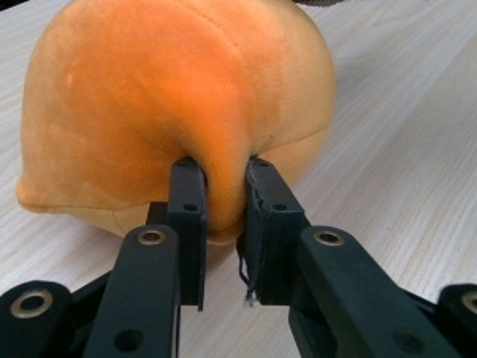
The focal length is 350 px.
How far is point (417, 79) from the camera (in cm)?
24.9
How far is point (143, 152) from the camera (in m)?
0.10
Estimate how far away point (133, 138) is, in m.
0.10
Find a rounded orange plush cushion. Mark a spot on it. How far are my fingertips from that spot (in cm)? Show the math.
Where the fingertips would meet: pixel (219, 190), depth ~ 11.4 cm
Rounded orange plush cushion: pixel (179, 72), depth ~ 8.9 cm
Forward = object depth - fingertip depth = 8.9 - 11.4 = -2.5 cm
Right of the fingertips ~ -1.2 cm
Down from the fingertips ~ -3.2 cm
Total distance = sqrt(forward**2 + right**2 + down**2) = sqrt((-2.5)**2 + (-1.2)**2 + (-3.2)**2) = 4.2 cm
